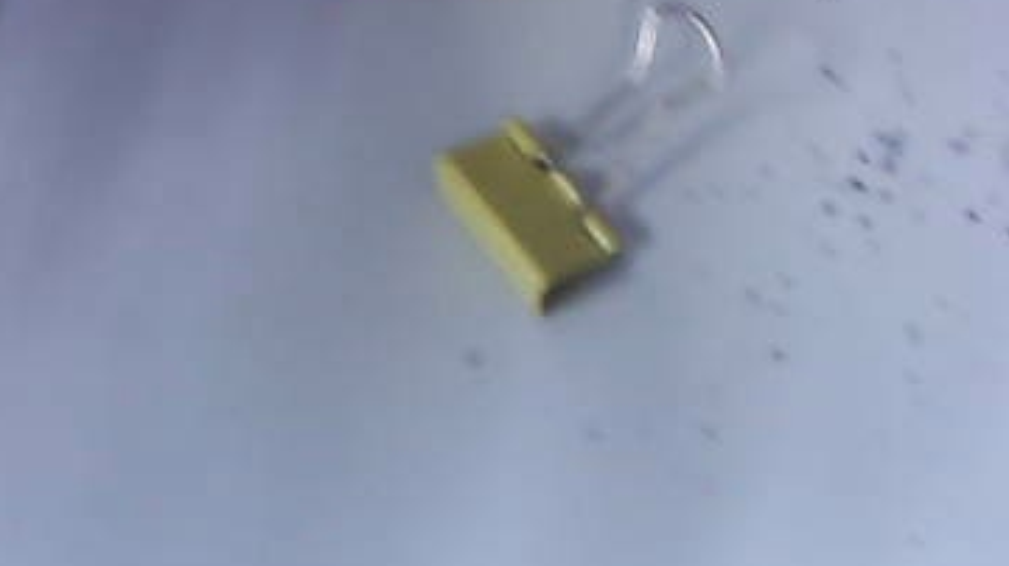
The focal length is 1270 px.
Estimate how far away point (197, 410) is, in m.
0.200
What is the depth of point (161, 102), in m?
0.204
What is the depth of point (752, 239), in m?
0.192
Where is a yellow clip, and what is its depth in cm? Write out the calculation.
Pixel: (531, 219)
Edges: (469, 143), (580, 276)
Size in the image = √((580 − 469)² + (276 − 143)²) = 173 px
Actual size ≈ 2.7 cm
Depth = focal length × actual size ÷ size in the image = 1270 × 2.7 ÷ 173 = 19.8 cm
